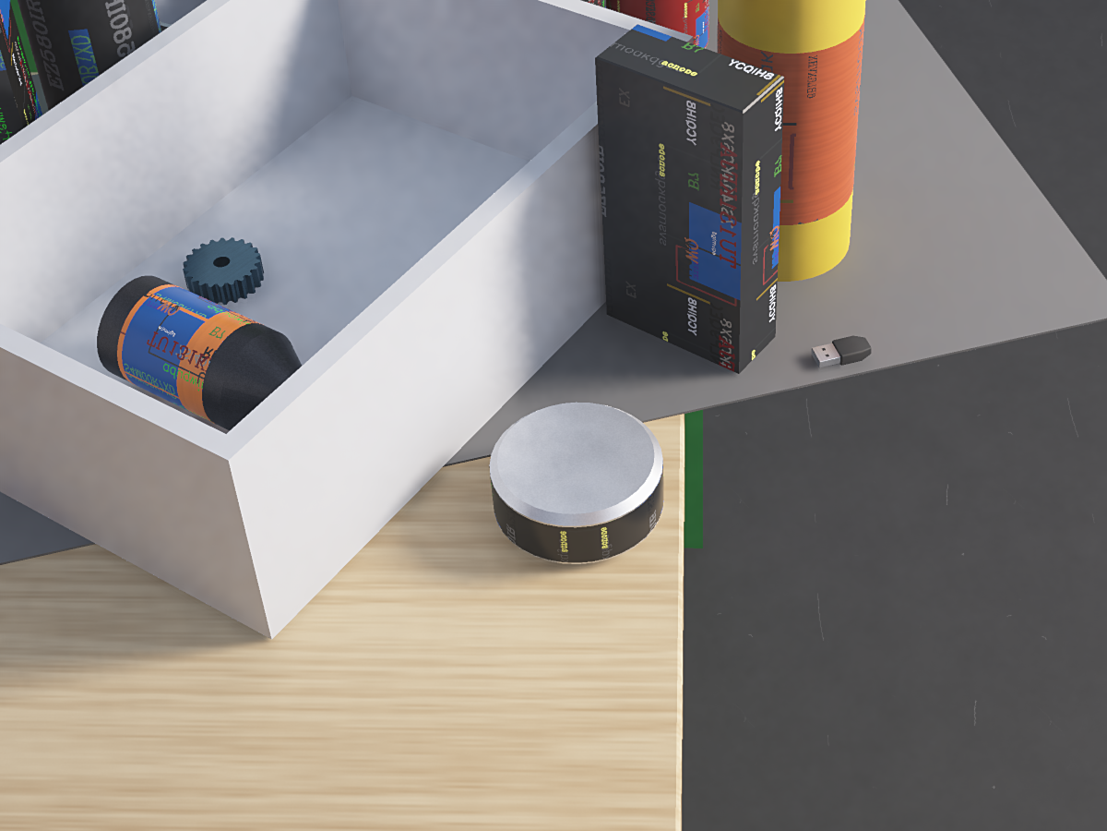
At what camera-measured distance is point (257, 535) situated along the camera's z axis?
867mm

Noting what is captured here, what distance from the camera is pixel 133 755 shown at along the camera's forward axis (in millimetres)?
867

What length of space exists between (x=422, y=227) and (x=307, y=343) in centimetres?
11.5

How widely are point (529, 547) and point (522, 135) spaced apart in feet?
1.057

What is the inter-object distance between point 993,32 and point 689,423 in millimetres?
1082

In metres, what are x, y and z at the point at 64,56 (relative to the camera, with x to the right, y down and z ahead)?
(-0.280, -0.205, 1.103)

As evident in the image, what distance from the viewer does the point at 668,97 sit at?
0.933m

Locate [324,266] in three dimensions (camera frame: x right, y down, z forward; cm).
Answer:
(-13.2, -8.6, 110.5)

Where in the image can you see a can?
[577,483]

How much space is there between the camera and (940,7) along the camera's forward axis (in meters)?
2.763

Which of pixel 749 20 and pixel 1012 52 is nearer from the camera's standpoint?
pixel 749 20

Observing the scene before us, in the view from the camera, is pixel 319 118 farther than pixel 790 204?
Yes

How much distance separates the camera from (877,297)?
1.064m

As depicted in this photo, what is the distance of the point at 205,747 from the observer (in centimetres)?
86.8

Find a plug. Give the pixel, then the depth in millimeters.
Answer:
(842, 351), 1022 millimeters

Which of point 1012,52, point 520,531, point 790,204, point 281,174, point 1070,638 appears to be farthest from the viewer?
point 1012,52

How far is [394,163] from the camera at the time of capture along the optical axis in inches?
46.18

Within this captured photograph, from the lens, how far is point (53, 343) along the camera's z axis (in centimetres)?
106.9

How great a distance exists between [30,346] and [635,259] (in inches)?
12.53
